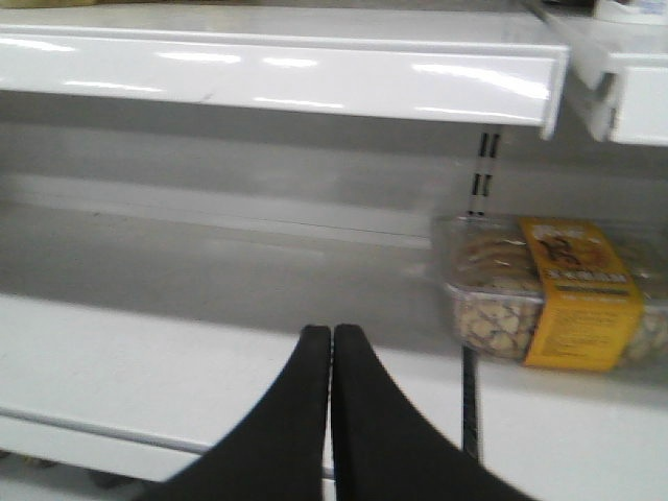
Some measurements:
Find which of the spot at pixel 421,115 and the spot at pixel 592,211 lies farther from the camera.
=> The spot at pixel 592,211
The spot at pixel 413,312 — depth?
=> Around 0.548 m
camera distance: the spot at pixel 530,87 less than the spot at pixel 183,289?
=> Yep
